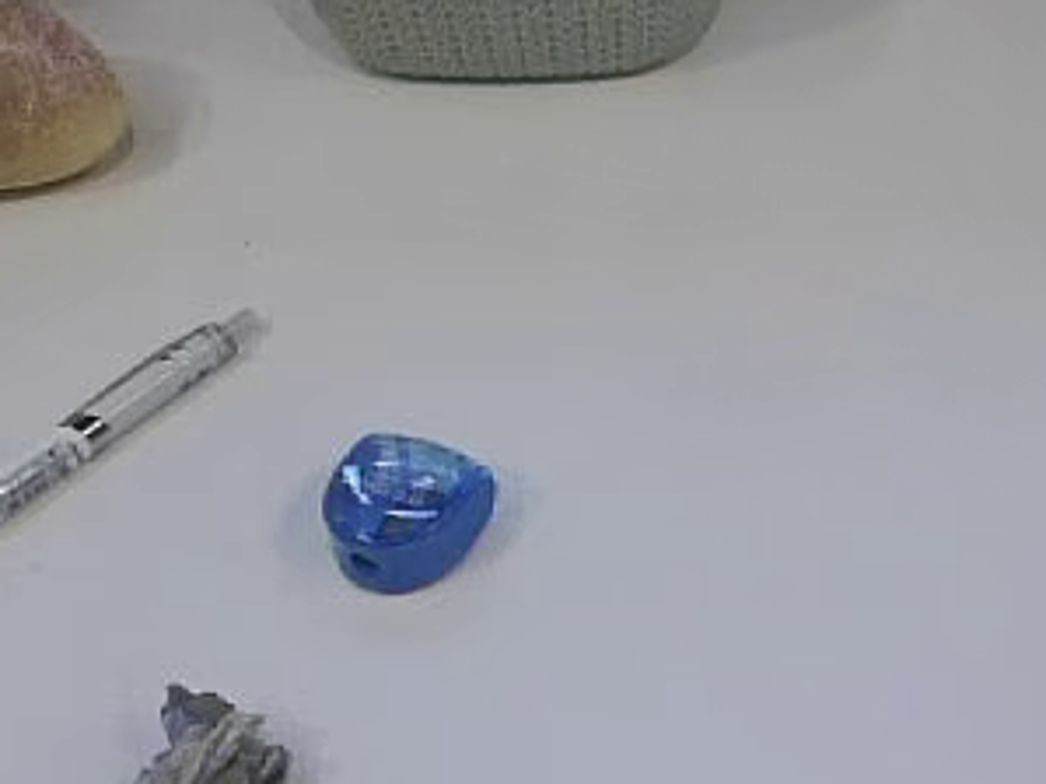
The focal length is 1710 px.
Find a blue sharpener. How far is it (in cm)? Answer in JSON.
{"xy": [411, 505], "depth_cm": 41.4}
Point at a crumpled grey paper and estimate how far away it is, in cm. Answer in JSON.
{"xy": [204, 778], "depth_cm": 37.1}
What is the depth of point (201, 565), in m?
0.430
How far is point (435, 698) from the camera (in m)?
0.400
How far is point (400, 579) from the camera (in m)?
0.415
